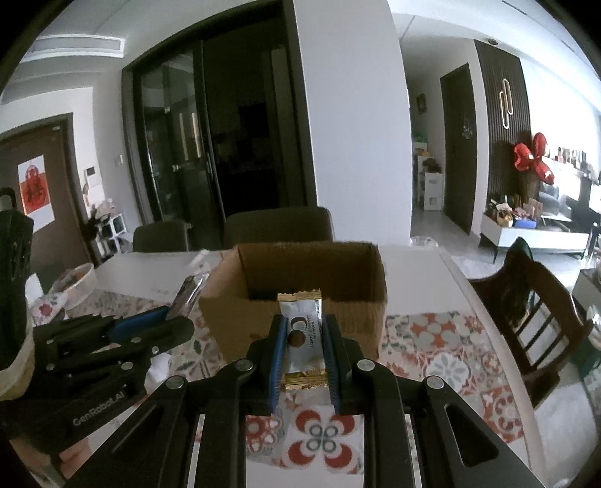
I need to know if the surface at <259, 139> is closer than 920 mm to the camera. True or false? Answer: False.
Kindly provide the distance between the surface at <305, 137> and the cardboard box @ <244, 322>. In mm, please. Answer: 1239 mm.
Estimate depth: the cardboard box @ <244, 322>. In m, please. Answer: 0.272 m.
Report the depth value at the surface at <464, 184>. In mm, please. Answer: 2306 mm.
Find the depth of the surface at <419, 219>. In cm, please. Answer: 289.8 cm.
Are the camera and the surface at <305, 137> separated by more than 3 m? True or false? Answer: False.
